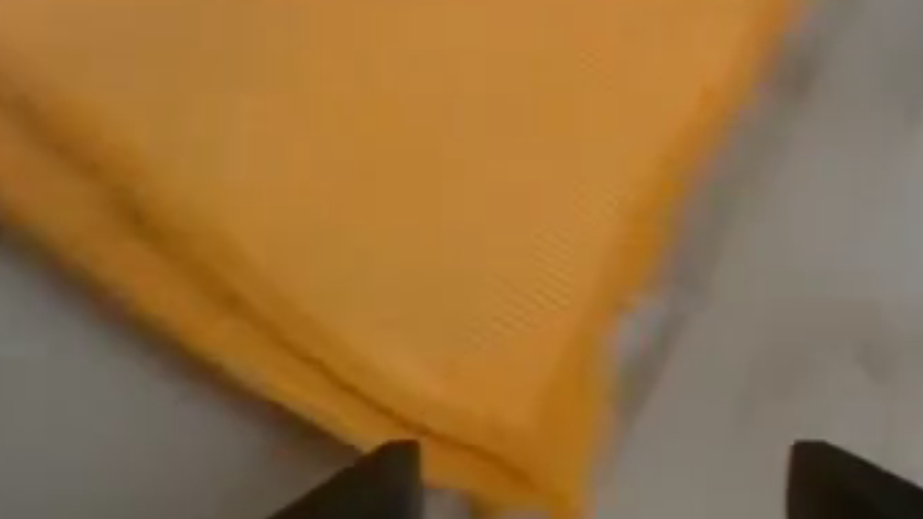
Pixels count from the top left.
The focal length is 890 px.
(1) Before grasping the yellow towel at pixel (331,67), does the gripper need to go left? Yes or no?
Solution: Yes
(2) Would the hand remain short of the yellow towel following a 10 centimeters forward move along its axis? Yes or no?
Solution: No
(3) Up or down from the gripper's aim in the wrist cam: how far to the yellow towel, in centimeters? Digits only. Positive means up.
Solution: 5
